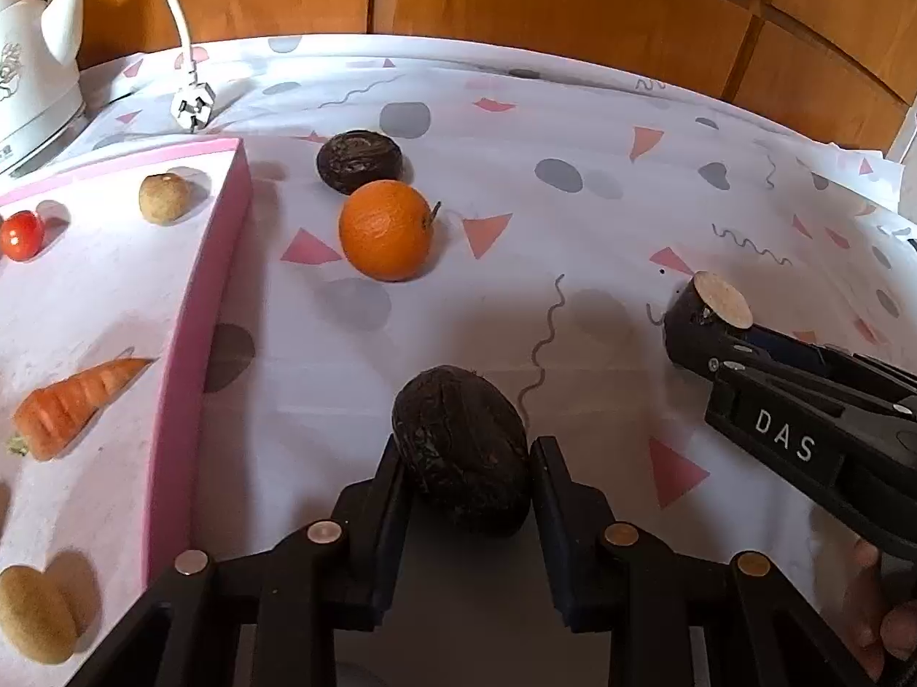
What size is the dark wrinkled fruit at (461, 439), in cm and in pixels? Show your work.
Actual size ~ 4.5 cm
Opposite edges: (437, 366), (493, 536)
Size in the image = sqrt((493 - 437)**2 + (536 - 366)**2) = 179 px
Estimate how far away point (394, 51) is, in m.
0.330
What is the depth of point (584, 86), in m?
0.373
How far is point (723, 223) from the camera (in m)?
0.266
